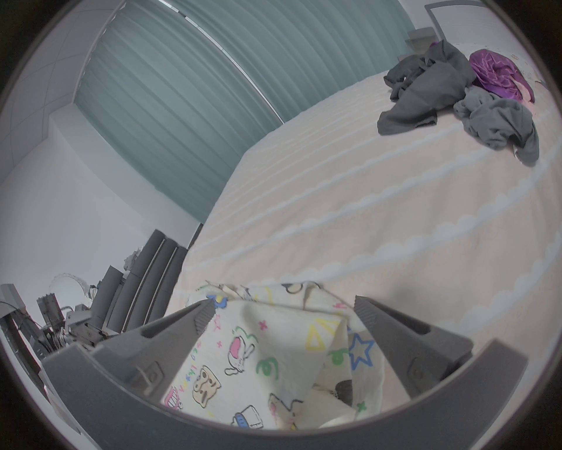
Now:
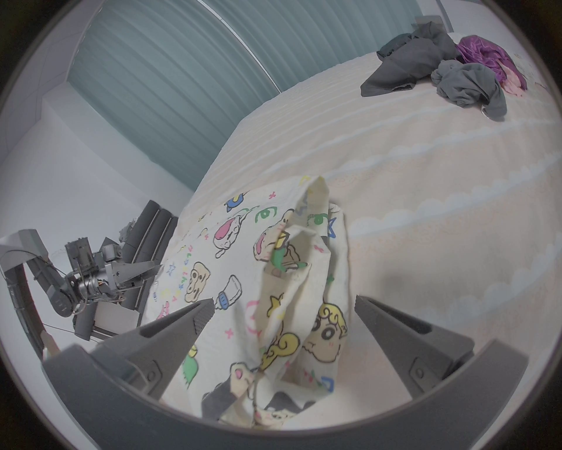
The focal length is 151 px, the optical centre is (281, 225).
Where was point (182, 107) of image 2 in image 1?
[186, 138]
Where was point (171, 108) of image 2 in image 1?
[176, 138]
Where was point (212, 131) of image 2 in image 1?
[216, 162]
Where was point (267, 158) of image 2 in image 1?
[278, 213]
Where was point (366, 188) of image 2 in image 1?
[409, 290]
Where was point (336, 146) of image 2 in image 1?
[365, 212]
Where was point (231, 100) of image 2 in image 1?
[235, 132]
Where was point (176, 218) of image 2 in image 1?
[181, 248]
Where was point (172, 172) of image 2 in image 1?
[177, 202]
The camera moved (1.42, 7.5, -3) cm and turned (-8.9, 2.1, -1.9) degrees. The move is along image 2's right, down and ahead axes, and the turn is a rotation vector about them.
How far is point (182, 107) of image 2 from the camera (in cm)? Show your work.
Same point in image 1: (186, 138)
Lens distortion: too large to triangulate
Estimated depth ≈ 110.2 cm
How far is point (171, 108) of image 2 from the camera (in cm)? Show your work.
Same point in image 1: (176, 138)
Lens distortion: too large to triangulate
Estimated depth ≈ 108.4 cm
